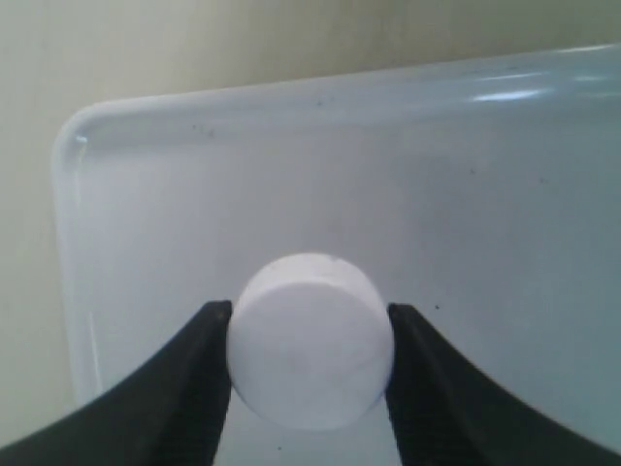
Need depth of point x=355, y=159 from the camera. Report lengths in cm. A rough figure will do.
~19 centimeters.
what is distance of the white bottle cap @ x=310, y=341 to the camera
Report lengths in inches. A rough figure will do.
~4 inches.
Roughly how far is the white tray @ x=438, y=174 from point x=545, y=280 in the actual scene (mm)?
~54 millimeters.
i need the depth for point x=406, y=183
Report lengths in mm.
~184 millimeters.
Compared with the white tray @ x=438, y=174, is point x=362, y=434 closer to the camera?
Yes.
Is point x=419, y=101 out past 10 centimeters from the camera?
Yes.
